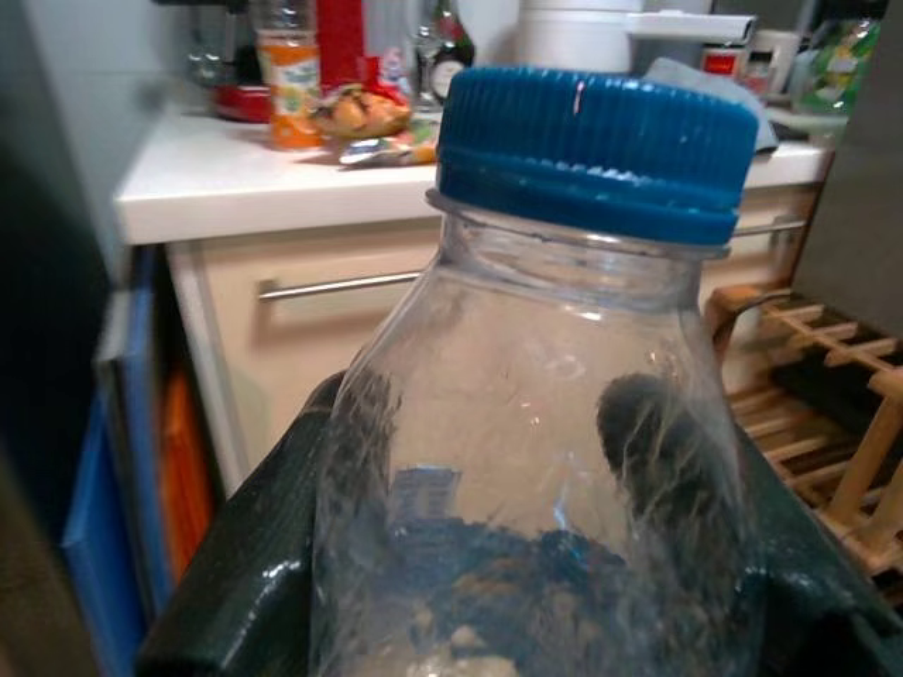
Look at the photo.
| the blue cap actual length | 35 mm |
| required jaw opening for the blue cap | 15 mm |
